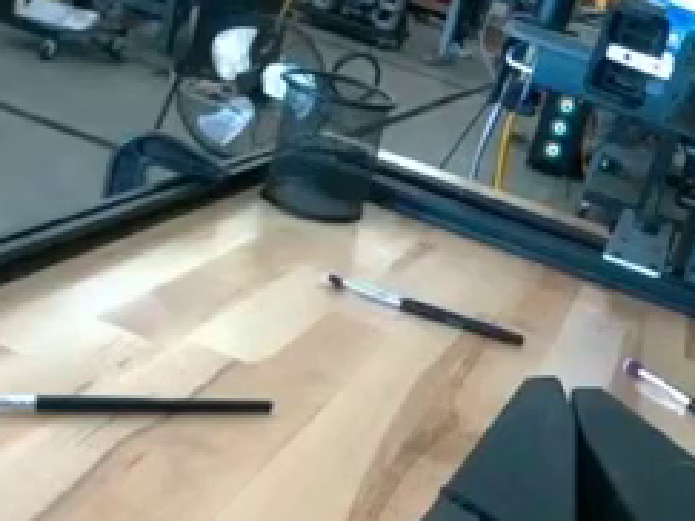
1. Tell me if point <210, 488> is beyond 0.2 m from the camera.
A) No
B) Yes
B
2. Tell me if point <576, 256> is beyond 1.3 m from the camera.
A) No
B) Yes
A
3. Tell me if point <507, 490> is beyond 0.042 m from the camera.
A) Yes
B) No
A
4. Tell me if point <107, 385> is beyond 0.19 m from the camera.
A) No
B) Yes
B
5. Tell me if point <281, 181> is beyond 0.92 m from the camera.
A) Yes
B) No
B
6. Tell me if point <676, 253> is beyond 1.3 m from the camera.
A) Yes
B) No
B
